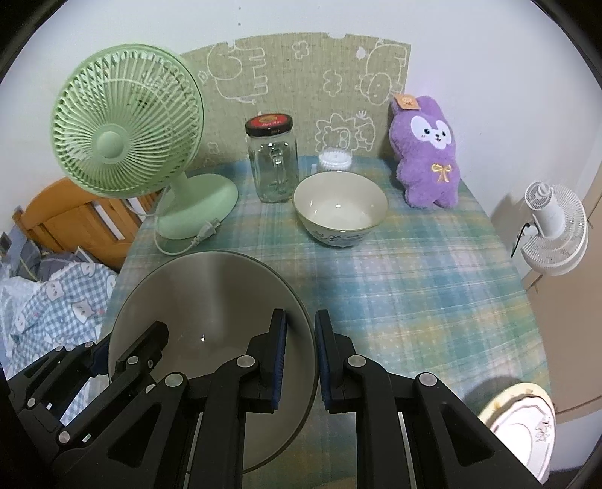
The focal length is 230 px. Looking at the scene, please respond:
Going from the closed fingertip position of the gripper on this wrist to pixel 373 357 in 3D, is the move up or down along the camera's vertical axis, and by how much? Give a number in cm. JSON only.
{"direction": "down", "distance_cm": 7.4}

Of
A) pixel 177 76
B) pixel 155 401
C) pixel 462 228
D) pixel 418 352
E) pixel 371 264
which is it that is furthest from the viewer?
pixel 462 228

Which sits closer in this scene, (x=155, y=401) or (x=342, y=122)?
(x=155, y=401)

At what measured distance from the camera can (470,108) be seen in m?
0.325

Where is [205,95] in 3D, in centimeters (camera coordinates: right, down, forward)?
(-17.7, -30.6, 33.4)

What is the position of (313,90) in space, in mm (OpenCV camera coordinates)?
(25, -305, 344)

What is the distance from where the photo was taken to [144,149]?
0.189 meters

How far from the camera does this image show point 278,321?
0.335ft

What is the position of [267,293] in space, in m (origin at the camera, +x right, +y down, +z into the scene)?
(-0.017, 0.020, 0.124)

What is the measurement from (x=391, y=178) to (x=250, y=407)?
46.1 centimetres

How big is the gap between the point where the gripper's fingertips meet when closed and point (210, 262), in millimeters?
65

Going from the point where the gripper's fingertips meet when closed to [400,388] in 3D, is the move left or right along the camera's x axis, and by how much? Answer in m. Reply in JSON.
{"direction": "right", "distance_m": 0.034}

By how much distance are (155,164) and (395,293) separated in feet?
1.092

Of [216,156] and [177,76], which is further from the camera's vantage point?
[216,156]

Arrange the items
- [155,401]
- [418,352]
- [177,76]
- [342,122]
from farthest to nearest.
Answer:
[342,122] → [418,352] → [177,76] → [155,401]

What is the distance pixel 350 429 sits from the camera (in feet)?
0.605

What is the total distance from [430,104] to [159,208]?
55.1cm

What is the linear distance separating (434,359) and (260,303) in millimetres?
221

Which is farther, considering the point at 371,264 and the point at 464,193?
the point at 464,193

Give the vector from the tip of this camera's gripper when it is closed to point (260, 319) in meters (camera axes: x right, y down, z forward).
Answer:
(-0.025, 0.001, 0.006)

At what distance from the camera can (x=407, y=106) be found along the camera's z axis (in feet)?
1.027

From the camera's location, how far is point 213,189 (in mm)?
394

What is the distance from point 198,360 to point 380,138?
49.0cm

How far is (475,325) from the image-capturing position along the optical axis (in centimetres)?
23.5

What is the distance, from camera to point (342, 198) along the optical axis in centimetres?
33.0

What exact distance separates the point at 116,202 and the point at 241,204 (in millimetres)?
410

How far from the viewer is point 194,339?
0.490 feet
